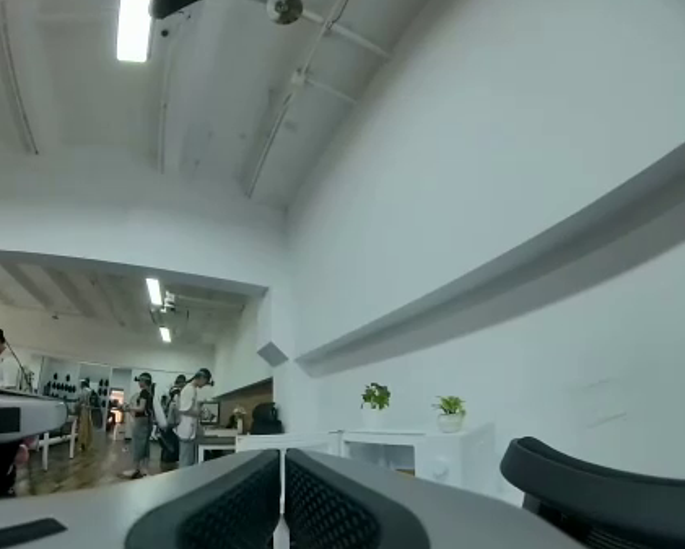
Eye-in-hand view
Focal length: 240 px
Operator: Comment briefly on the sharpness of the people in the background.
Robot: slightly blurry, low detail
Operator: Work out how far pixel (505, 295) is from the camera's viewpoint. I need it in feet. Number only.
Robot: 2.8
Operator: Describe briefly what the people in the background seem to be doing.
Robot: standing and working while wearing headgear
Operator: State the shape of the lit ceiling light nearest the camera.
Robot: long rectangle
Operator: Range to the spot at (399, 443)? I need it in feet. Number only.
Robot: 1.9
